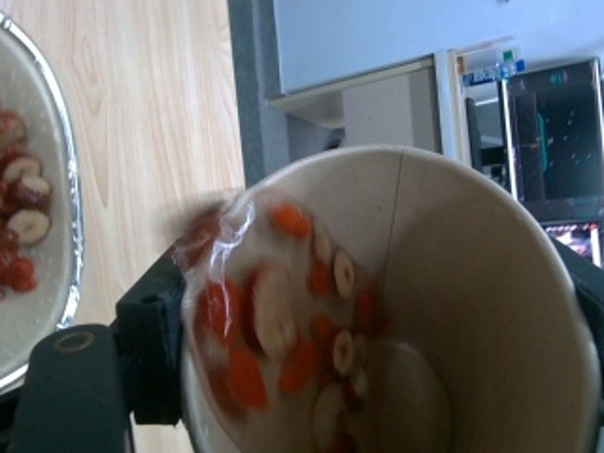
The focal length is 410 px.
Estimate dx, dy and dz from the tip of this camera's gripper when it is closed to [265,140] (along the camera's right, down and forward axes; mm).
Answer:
(-157, -347, 1514)

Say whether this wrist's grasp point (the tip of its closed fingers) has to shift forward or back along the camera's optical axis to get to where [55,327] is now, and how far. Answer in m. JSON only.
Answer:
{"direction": "forward", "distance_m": 0.050}

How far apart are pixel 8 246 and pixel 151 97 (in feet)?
0.832

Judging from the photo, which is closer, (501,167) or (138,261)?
(138,261)

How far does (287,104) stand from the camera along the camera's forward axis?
1.696m

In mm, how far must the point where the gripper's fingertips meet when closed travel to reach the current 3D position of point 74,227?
124

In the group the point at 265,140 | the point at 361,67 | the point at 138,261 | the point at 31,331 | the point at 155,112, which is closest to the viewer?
the point at 31,331

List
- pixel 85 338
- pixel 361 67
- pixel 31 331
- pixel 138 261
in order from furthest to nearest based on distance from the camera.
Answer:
pixel 361 67 → pixel 138 261 → pixel 31 331 → pixel 85 338

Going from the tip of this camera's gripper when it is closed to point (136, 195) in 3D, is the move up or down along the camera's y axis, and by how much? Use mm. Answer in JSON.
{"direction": "up", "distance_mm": 35}

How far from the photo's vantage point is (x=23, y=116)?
17.0 cm

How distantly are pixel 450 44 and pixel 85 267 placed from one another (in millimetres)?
1364

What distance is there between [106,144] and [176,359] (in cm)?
30.8

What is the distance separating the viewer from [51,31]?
0.305m

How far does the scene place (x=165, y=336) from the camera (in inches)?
2.75

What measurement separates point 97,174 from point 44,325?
19.3 cm

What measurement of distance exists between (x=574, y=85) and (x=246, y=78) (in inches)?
49.58

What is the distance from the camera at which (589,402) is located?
6.2 cm

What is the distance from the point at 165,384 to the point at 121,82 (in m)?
0.342

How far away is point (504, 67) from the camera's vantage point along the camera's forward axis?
4.630 ft

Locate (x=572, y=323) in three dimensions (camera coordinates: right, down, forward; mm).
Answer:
(47, 17, 68)

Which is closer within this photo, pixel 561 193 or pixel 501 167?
pixel 561 193

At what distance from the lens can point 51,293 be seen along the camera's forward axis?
0.167 metres

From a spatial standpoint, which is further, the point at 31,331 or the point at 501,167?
the point at 501,167

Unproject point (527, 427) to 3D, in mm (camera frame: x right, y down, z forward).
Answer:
(43, 38, 75)

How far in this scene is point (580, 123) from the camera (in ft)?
4.966

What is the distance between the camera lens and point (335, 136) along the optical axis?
86.70 inches

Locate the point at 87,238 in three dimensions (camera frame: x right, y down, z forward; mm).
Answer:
(-160, 9, 315)
